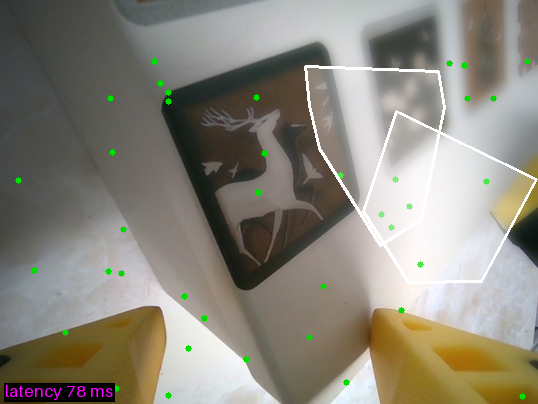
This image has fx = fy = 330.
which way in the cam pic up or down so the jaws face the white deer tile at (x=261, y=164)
up
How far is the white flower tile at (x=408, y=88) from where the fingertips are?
7.7 centimeters
